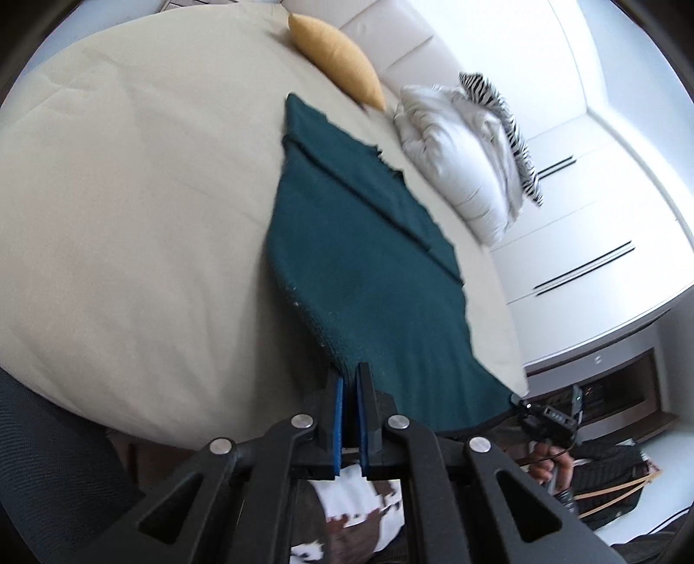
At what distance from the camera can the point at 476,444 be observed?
6.4cm

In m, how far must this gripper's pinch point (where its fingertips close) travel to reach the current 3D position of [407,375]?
0.168

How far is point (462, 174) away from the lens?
2.376ft

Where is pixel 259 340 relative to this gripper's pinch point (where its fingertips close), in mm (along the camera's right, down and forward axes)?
(-59, -8, 37)

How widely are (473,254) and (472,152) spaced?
0.362 m

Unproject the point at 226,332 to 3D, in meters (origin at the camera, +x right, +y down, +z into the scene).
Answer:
(-0.076, 0.021, 0.152)

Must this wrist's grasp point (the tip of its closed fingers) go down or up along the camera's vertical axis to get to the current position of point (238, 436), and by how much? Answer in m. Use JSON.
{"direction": "down", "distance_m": 0.046}

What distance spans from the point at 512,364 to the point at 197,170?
3.400 ft

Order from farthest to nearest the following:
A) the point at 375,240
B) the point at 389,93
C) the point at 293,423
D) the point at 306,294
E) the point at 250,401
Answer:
the point at 389,93 → the point at 375,240 → the point at 306,294 → the point at 250,401 → the point at 293,423

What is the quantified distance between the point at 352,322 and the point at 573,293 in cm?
194.1

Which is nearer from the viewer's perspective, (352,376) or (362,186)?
(352,376)

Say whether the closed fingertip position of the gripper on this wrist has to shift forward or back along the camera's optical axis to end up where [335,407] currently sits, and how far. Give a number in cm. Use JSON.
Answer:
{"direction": "back", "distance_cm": 4.3}

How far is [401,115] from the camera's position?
3.057ft

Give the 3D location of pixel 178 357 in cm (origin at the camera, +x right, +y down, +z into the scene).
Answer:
(-9.4, 3.2, 12.4)

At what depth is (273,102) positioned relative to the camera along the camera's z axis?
0.286m

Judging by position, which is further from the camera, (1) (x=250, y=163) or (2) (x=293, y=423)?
(1) (x=250, y=163)

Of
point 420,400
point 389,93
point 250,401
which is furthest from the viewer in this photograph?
point 389,93

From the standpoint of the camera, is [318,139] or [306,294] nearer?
[306,294]

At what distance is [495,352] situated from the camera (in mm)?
656

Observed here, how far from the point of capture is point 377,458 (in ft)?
0.219

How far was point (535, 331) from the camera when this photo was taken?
1.547 m

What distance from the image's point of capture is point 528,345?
61.34 inches

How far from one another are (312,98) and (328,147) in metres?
0.183

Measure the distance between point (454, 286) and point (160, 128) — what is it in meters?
0.539

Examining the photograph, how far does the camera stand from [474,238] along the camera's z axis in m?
1.022

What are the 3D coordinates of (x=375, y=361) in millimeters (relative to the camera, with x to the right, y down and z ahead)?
(26, 59, 245)

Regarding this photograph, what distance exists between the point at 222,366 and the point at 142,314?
0.057 metres
